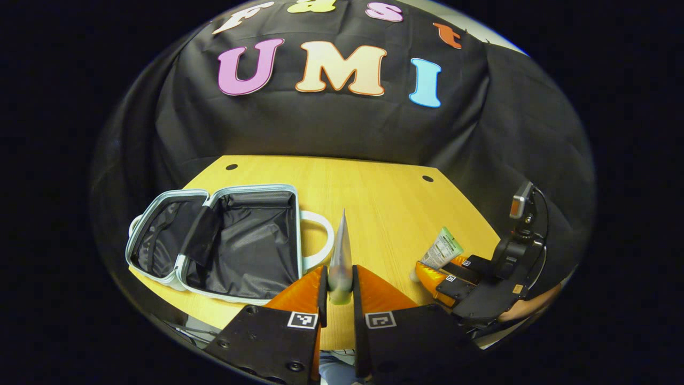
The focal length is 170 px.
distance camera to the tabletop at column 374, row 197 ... 0.51 meters.
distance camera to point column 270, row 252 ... 0.30 meters.
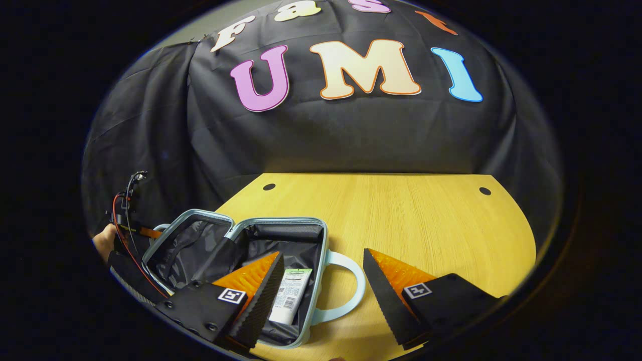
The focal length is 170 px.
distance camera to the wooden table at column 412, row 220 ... 0.37 meters.
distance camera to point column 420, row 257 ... 0.27 meters.
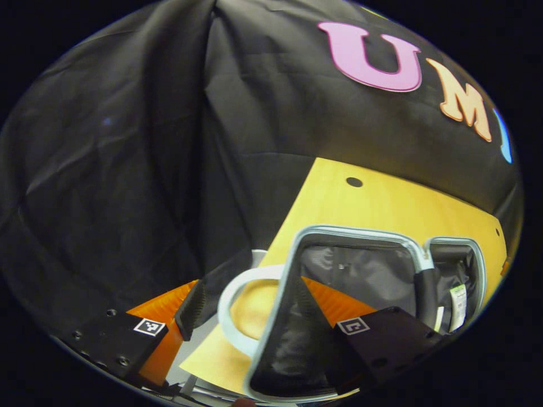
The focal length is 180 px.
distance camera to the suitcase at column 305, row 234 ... 0.25 meters.
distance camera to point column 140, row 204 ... 0.34 meters.
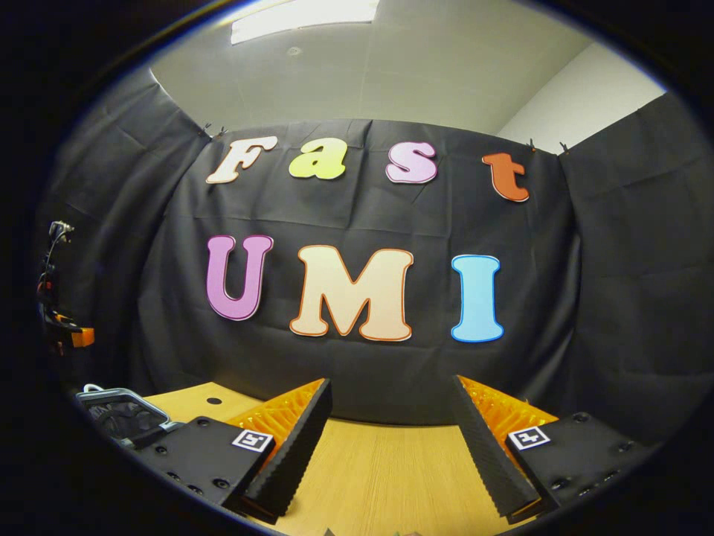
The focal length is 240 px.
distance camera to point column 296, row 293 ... 0.71 meters.
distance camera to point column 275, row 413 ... 0.10 meters.
